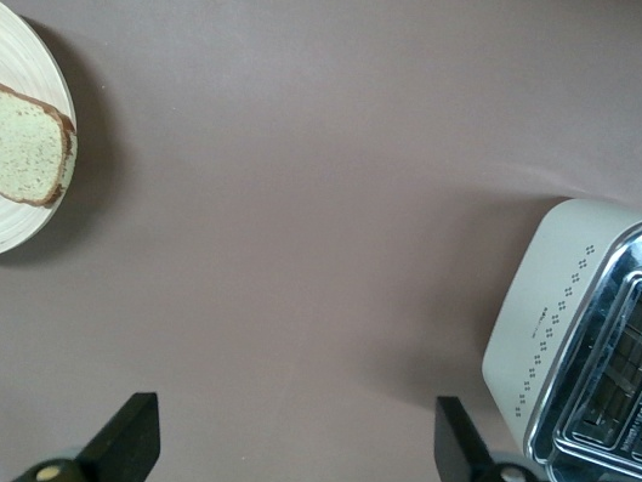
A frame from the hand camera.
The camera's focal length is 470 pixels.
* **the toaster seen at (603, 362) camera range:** 36.8 cm.
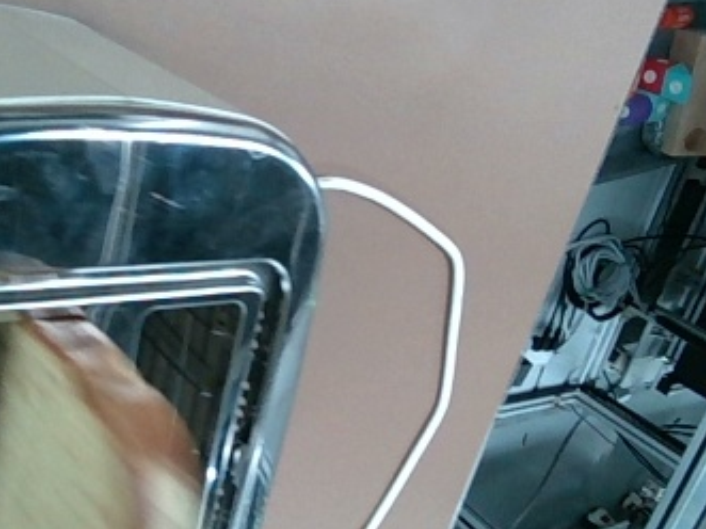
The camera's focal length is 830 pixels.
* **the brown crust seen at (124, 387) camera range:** 20.2 cm.
